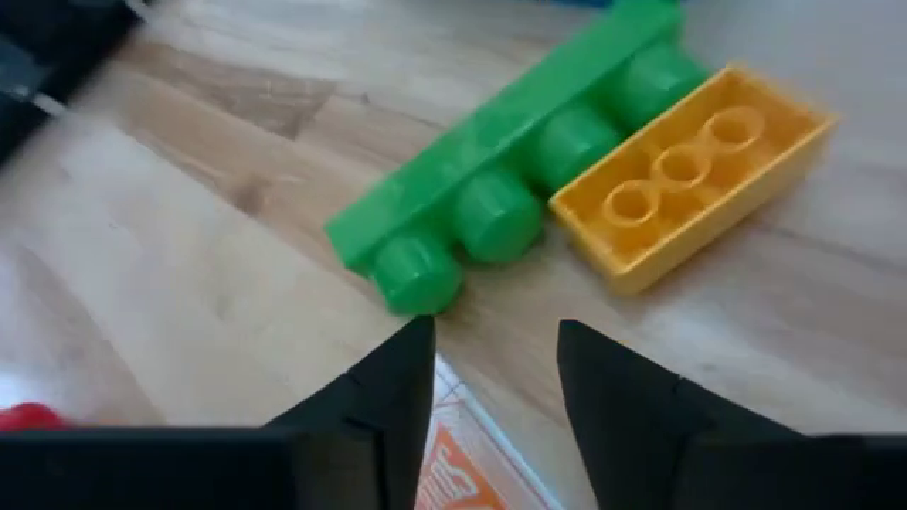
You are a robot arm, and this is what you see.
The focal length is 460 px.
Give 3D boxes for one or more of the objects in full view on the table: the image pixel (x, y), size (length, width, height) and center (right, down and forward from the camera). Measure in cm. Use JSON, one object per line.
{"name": "yellow toy building block", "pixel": [734, 143], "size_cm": [6.5, 3.3, 2.4], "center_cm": [6.4, -1.8, 13.0]}

